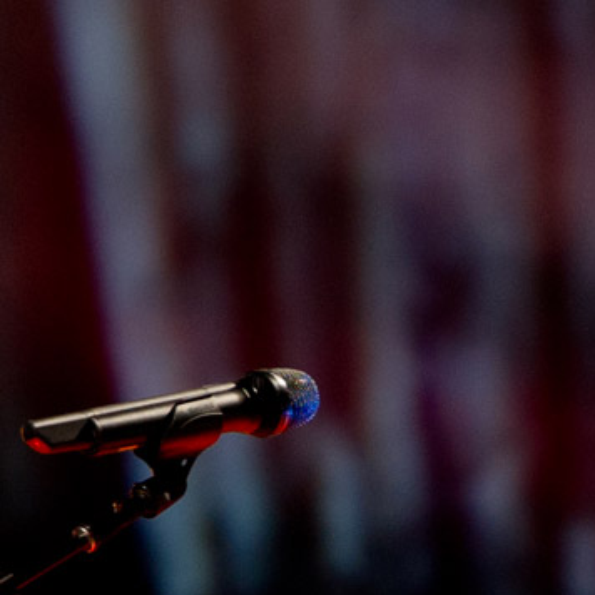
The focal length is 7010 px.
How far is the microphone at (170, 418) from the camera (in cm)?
465.8
